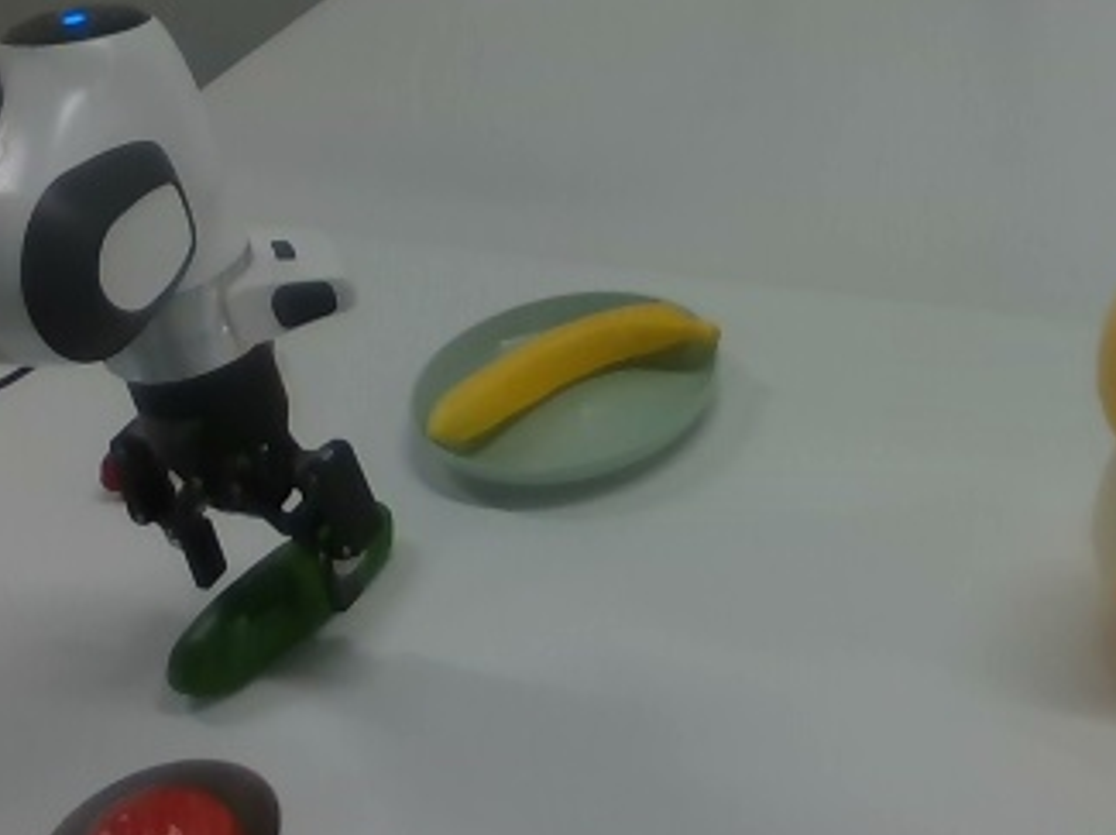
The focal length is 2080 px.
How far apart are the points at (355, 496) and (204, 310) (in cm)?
13.5
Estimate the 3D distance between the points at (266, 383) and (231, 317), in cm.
5.5
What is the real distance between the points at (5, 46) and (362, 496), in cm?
29.3
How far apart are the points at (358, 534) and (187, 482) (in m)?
0.096
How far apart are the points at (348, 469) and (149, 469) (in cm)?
12.9
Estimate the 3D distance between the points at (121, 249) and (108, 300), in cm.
2.4
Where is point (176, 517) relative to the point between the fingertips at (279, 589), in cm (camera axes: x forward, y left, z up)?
-2.0, 5.2, 4.1
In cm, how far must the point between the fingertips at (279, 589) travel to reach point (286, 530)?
7.3
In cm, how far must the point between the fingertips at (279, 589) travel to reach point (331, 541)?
7.4
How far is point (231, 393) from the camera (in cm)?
105.3
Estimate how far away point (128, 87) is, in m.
0.954
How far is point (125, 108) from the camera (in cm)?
95.2
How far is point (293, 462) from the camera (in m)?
1.083
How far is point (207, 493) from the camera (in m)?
1.117
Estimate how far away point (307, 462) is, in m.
1.079
